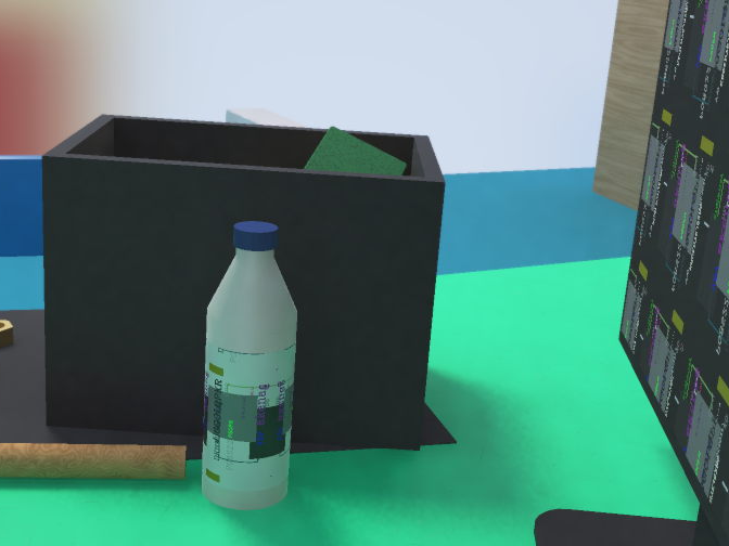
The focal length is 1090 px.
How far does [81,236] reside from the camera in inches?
32.26

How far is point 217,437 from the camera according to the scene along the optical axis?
756mm

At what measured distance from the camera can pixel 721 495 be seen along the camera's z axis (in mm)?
614

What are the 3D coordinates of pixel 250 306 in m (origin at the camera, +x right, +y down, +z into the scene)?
(-0.077, 0.022, 0.727)

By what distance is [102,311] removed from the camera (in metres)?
0.837

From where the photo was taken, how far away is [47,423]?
34.03 inches

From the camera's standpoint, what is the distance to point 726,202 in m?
0.652

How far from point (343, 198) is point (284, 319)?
12.1cm

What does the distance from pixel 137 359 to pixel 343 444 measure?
177 millimetres

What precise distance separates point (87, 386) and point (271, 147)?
278mm

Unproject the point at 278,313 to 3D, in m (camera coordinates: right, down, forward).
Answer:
(-0.058, 0.027, 0.734)

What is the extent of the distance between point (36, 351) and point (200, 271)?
0.884ft

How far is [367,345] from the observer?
0.847m

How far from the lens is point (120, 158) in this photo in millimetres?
810

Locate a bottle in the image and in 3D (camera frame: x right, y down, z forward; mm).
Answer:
[248, 377], at (-78, 71, 736)
